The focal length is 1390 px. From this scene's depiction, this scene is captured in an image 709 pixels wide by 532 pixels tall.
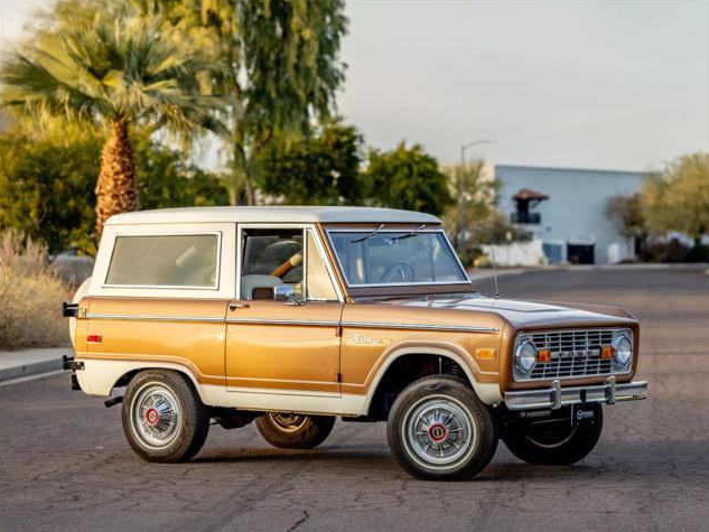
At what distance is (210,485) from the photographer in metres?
10.2

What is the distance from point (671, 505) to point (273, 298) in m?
3.44

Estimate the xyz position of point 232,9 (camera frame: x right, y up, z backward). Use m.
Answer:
(-4.51, 9.48, -51.22)

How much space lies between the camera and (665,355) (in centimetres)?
2253

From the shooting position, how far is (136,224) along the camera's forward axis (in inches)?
470

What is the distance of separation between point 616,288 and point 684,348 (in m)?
30.0

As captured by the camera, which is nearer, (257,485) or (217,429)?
(257,485)

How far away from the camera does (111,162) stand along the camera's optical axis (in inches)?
1302

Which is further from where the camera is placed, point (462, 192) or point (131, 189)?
point (462, 192)

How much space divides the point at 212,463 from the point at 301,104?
41001 millimetres

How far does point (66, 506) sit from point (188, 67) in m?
24.9

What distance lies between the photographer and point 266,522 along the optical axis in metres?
8.76

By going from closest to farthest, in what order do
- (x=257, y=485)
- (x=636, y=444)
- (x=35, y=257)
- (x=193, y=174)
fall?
1. (x=257, y=485)
2. (x=636, y=444)
3. (x=35, y=257)
4. (x=193, y=174)

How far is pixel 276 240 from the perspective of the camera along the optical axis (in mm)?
11438

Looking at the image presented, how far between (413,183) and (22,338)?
1968 inches

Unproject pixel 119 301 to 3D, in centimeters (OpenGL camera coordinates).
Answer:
(-196, -30, -1158)

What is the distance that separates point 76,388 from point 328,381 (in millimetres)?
2695

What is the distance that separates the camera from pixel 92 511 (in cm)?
925

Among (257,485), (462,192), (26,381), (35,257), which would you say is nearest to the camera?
(257,485)

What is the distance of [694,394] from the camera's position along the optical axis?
1669 centimetres

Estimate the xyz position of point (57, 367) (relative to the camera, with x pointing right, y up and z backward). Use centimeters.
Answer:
(-444, -152, -2074)

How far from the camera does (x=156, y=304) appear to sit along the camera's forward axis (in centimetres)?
1138
